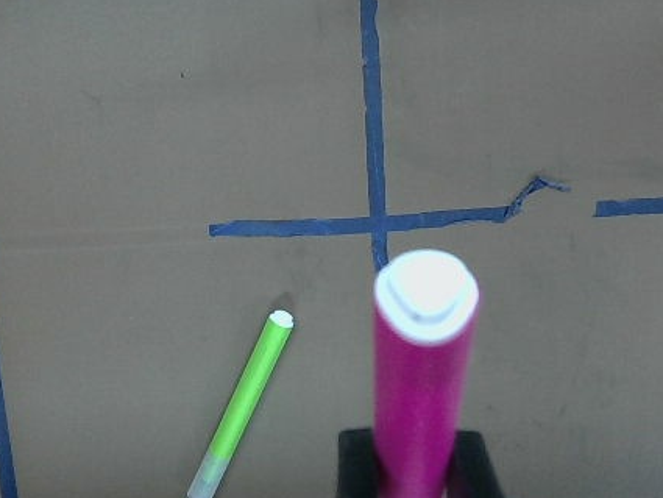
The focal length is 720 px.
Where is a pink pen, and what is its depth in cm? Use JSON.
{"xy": [425, 291], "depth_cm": 10.9}
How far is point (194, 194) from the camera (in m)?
0.426
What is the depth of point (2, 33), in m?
0.404
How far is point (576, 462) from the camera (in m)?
0.472
